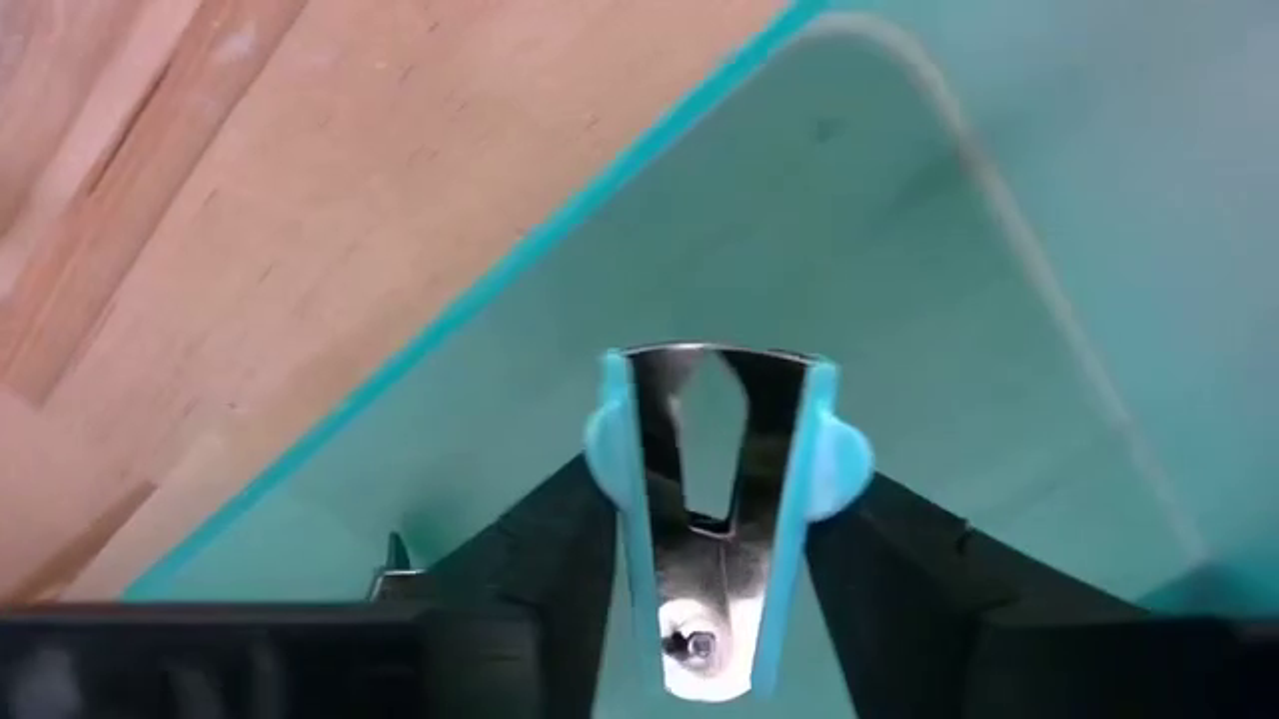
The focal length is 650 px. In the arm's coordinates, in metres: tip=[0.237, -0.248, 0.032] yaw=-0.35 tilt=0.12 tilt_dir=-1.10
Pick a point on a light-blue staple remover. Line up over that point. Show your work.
Light-blue staple remover: at (712, 522)
Where the gripper would land: (704, 479)
Error right in the image ≈ -0.003 m
Error up in the image ≈ 0.012 m, after correcting for the viewing angle (in raw pixels, the point is below the landing spot)
Image right, in the arm's axes = (cos(yaw), sin(yaw)) = (cos(-0.35), sin(-0.35)) = (0.939, -0.343)
Image up, in the arm's axes = (-sin(yaw), cos(yaw)) = (0.343, 0.939)
Move = error right * image right + error up * image up = -0.003 * (0.939, -0.343) + 0.012 * (0.343, 0.939) = (0.001, 0.012) m
New position = tip + move = (0.237, -0.248) + (0.001, 0.012) = (0.238, -0.236) m
Length of the move = sqrt(0.001^2 + 0.012^2) = 0.012 m
Lined up already (within 0.02 m)? 0.012 < 0.02, so yes
